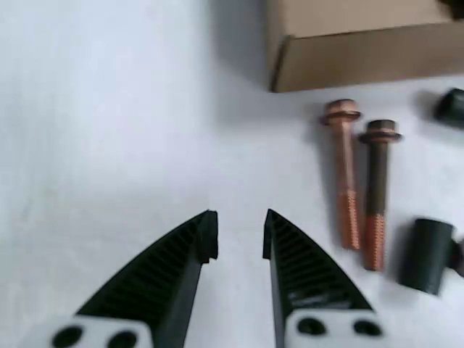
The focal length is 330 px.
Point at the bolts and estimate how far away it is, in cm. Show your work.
Location: (345, 174)
Edge pixels: (340, 99), (340, 235)
Size in pixels = 235 - 99 = 136 px
Real size ~ 6.9 cm
Depth = focal length * real size / size in pixels = 330 * 6.9 / 136 = 16.7 cm
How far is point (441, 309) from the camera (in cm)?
16.1
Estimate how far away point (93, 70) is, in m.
0.19
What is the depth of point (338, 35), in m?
0.14
